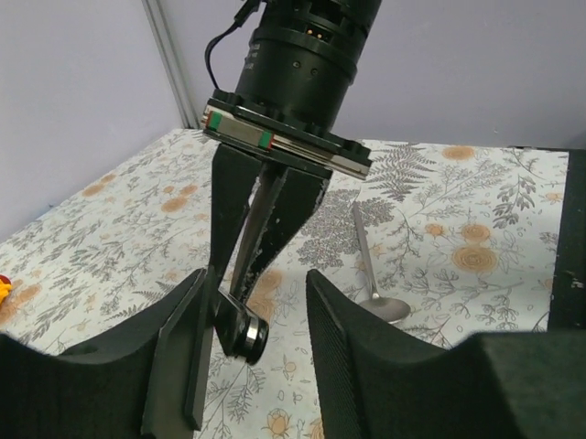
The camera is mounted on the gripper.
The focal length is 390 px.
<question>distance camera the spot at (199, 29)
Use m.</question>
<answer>0.749m</answer>
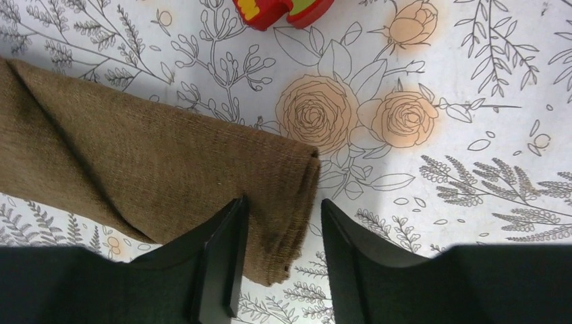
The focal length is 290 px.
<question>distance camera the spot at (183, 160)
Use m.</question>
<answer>0.146m</answer>
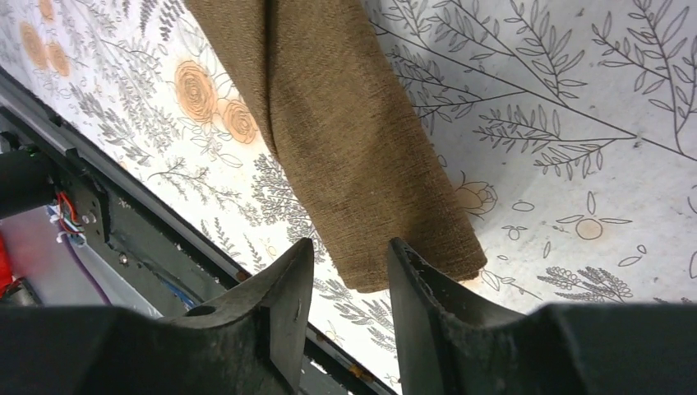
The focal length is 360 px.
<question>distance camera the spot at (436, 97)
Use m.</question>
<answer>0.152m</answer>
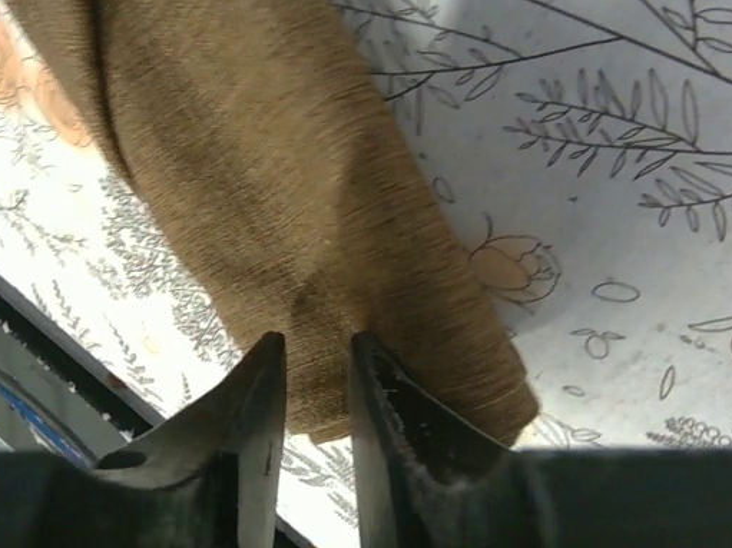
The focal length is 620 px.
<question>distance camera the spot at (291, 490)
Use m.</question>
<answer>0.223m</answer>
